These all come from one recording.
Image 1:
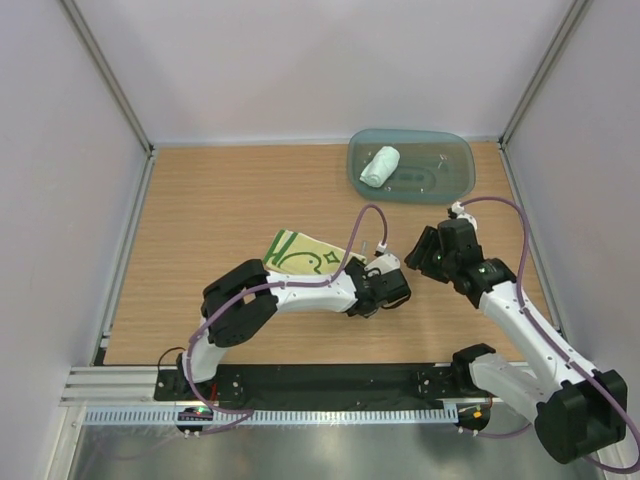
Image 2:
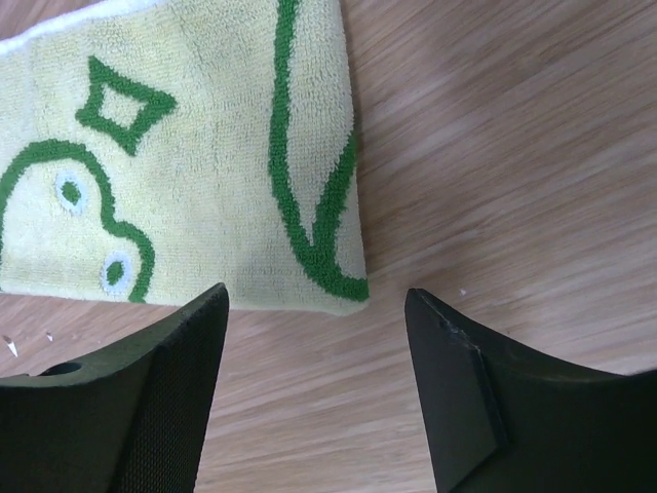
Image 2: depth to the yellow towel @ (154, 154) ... 16 centimeters
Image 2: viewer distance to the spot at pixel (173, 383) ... 9 centimeters
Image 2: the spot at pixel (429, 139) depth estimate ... 13 centimeters
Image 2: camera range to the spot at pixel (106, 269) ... 19 centimeters
